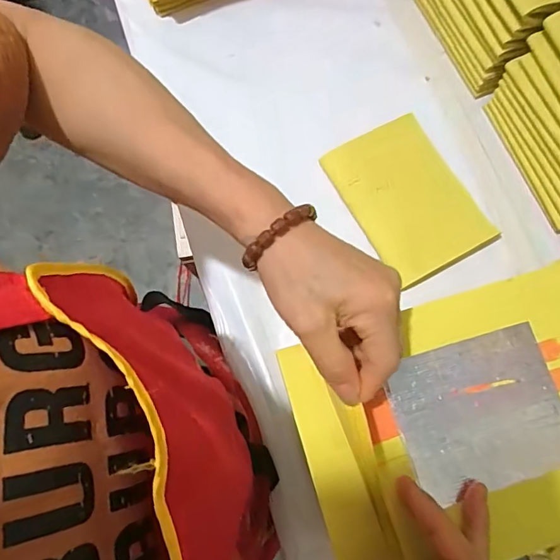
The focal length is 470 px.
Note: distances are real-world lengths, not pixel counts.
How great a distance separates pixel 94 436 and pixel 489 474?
23.6cm

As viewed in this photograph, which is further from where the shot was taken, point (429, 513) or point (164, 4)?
point (164, 4)

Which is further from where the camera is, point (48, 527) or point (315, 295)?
point (315, 295)

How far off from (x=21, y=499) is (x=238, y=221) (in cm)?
16.0

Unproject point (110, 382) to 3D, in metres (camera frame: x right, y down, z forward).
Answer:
(-0.070, 0.043, 0.197)

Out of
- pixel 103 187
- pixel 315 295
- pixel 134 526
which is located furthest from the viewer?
pixel 103 187

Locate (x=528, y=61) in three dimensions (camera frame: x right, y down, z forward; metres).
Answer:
(0.240, -0.211, 0.456)

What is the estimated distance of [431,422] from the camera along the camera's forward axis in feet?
0.988

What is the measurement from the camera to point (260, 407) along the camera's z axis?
455 millimetres

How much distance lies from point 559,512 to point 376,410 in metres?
0.131

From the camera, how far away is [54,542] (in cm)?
15.7

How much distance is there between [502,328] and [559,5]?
313 millimetres

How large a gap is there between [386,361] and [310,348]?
1.69 inches

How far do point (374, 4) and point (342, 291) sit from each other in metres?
0.449

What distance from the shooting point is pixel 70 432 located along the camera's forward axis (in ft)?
0.566

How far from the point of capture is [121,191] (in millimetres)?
1494

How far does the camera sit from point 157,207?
4.908 ft

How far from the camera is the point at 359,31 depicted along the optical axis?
0.539 m

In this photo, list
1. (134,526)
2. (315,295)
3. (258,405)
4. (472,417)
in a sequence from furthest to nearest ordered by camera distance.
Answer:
(258,405)
(472,417)
(315,295)
(134,526)

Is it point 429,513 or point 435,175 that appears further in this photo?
point 435,175

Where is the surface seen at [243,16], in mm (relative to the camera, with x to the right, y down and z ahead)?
(-42, -305, 548)

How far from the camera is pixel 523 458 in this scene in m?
0.293

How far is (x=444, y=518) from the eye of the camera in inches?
10.03
